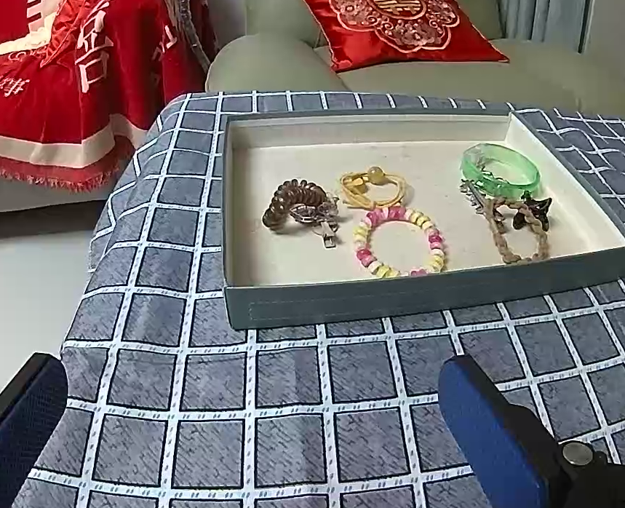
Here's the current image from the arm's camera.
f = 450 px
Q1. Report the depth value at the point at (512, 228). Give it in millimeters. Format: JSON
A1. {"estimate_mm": 322}

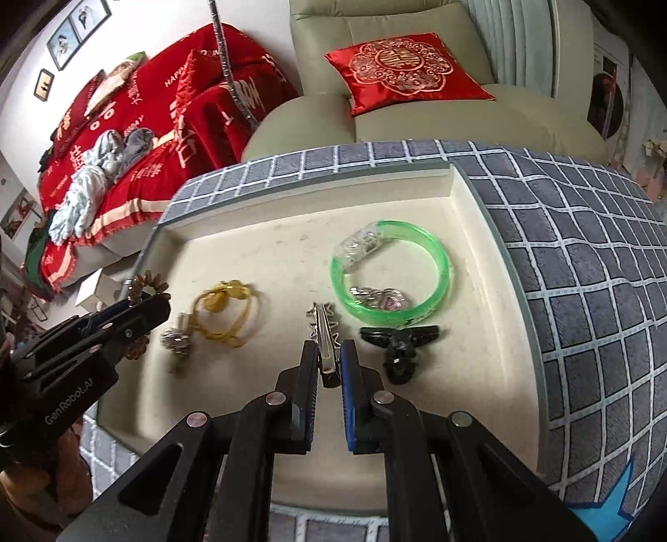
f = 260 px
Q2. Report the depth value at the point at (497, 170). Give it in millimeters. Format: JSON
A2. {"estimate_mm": 195}

